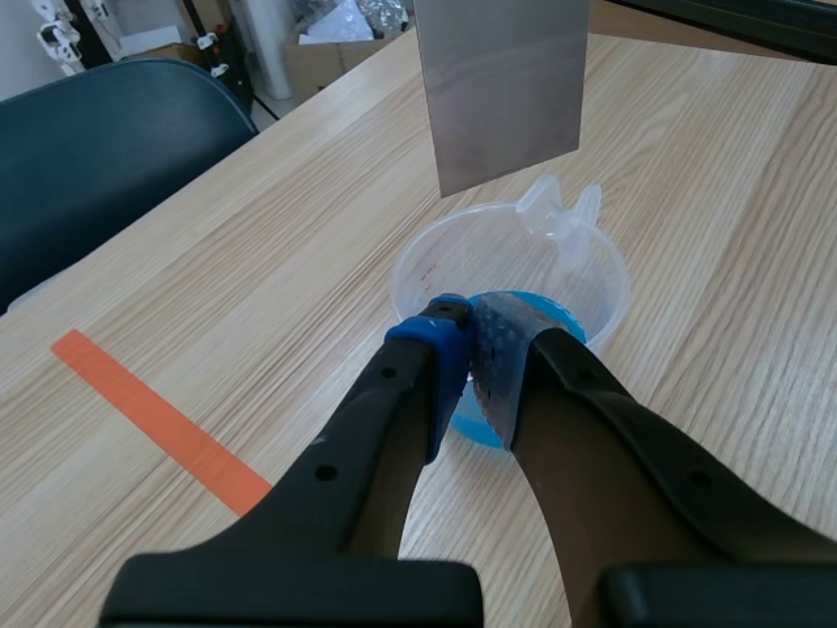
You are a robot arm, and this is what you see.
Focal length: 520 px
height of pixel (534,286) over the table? approx. 1.6in
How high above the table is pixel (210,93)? approx. 1.3in
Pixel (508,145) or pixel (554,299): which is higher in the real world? pixel (508,145)
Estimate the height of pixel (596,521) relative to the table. approx. 5.9in
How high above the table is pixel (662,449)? approx. 6.5in
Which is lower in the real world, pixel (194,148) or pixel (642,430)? pixel (194,148)
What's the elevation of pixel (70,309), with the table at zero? approx. 0.0in
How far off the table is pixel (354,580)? approx. 7.3in
